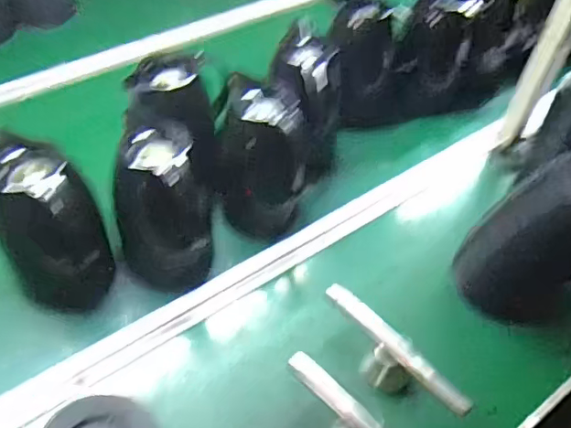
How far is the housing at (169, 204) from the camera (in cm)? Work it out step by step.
Edge pixels: (160, 116), (164, 291)
Actual size: about 21.5 cm
Apparent size = sqrt((164 - 160)^2 + (291 - 116)^2) = 175 px
Focal length: about 560 px
Distance from the camera = focal length * actual size / apparent size = 560 * 21.5 / 175 = 68.8 cm
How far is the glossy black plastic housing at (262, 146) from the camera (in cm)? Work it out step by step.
Edge pixels: (260, 80), (260, 239)
Actual size: about 21.5 cm
Apparent size = 239 - 80 = 159 px
Distance from the camera = focal length * actual size / apparent size = 560 * 21.5 / 159 = 75.7 cm
